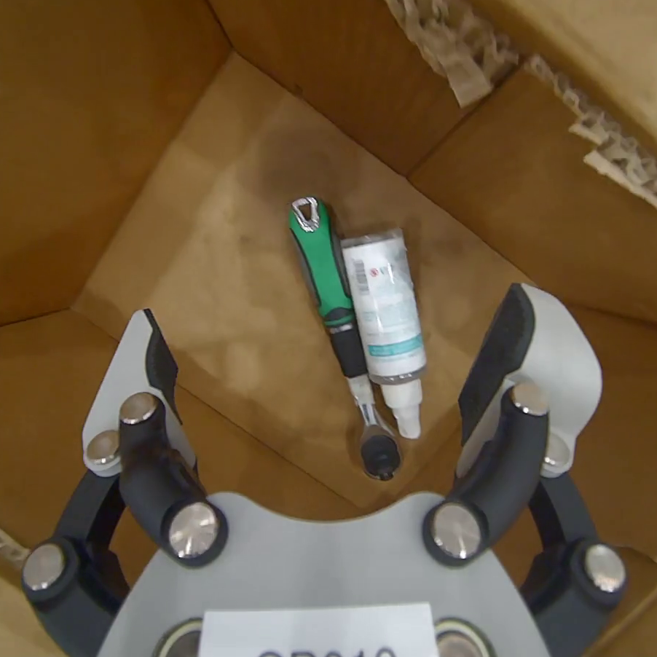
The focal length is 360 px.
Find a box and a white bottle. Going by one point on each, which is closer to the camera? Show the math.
Box: at (121, 83), depth ≈ 17.2 cm
White bottle: at (376, 259), depth ≈ 20.9 cm
Comparison: 17.2 < 20.9
Closer to the camera: box
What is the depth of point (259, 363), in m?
0.264
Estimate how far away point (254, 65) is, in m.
0.230
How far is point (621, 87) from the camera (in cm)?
8.3
